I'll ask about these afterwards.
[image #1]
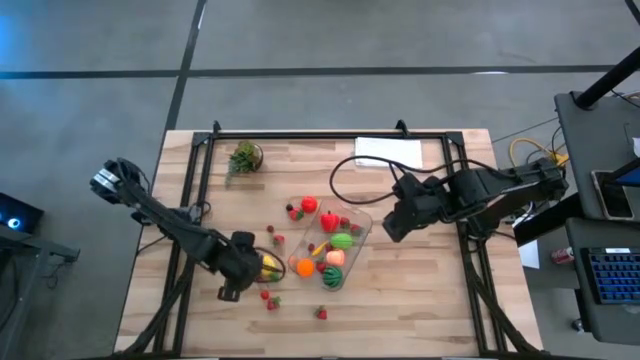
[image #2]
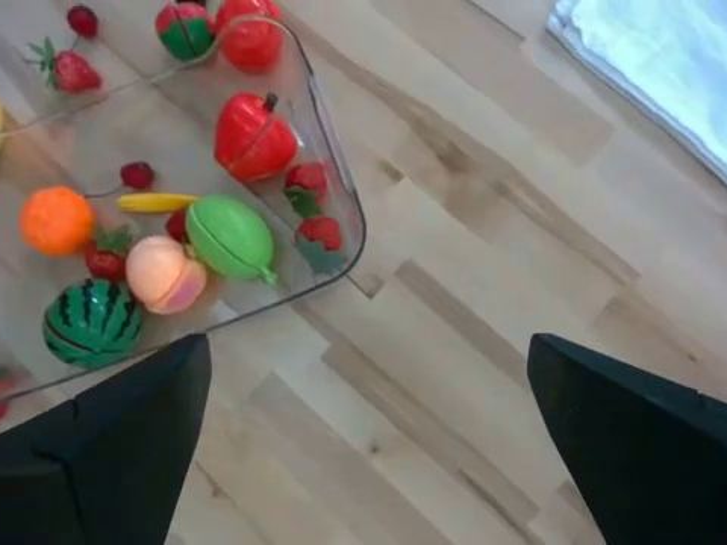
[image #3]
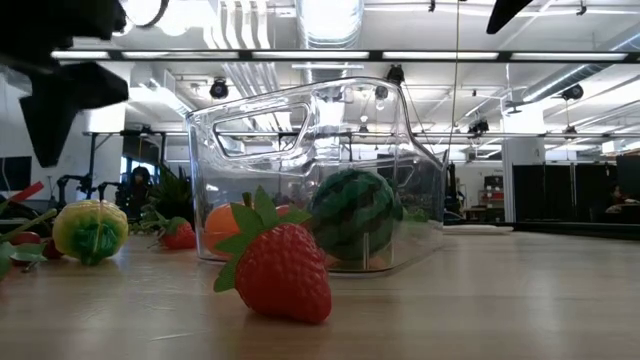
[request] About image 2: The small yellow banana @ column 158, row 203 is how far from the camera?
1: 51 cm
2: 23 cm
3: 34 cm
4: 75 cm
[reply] 3
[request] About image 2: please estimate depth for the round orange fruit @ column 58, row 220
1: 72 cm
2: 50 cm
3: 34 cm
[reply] 3
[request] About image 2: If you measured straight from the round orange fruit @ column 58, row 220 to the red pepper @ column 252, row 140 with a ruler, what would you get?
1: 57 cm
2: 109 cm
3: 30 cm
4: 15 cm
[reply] 4
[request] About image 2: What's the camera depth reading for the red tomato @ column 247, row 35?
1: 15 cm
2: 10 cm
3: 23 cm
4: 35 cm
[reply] 4
